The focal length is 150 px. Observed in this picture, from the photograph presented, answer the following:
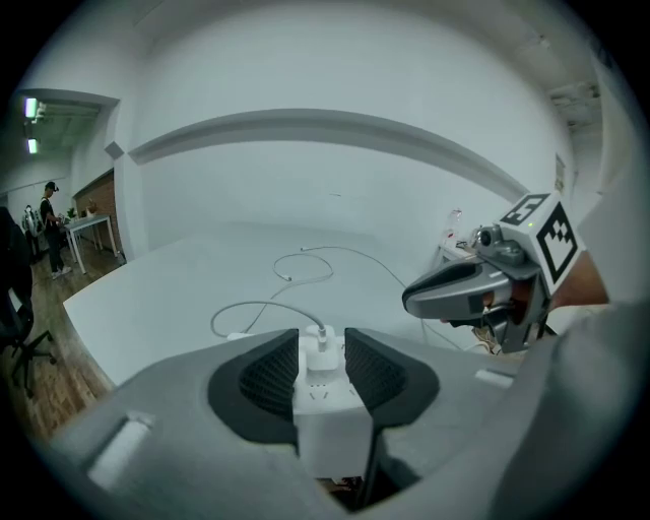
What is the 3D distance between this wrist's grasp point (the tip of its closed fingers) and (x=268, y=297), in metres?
0.233

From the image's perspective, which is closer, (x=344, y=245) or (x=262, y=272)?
(x=262, y=272)

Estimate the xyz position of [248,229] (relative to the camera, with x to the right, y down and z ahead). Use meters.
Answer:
(-0.431, -0.157, 0.815)

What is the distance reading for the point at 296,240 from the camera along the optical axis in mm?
709

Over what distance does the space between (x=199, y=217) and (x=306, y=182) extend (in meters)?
1.002

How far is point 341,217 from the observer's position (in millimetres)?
1047

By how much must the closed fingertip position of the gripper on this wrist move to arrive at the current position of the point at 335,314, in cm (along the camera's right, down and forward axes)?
(1.5, 5.9, 17.4)

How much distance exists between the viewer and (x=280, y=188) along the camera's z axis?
1002mm

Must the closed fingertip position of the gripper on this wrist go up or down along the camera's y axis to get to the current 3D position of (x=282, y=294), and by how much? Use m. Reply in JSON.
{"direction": "down", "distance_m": 0.029}

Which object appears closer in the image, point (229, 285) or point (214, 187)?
point (229, 285)

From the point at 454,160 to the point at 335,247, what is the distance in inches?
45.20

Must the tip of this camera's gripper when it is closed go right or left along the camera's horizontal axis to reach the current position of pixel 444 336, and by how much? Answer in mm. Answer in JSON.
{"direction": "right", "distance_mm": 232}

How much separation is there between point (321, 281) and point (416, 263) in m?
1.042

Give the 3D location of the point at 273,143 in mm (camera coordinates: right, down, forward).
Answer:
(-349, -787, 897)

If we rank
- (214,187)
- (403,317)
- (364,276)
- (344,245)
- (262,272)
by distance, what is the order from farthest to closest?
(214,187) → (344,245) → (364,276) → (262,272) → (403,317)

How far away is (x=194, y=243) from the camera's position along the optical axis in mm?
522

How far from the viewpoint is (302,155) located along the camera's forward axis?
920 mm

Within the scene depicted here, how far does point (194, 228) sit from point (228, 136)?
84.8cm

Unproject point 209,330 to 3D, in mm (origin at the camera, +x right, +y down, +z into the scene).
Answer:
(-182, 119, 197)

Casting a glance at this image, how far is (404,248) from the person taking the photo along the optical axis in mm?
1083

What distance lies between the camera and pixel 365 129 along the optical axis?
82.7cm

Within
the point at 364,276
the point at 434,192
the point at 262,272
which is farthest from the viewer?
the point at 434,192

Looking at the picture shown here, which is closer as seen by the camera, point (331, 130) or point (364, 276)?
point (364, 276)

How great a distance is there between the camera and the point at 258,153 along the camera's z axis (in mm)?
925

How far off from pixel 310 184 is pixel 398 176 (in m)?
0.609

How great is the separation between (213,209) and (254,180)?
1.480 ft

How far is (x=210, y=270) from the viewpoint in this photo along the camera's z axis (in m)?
0.361
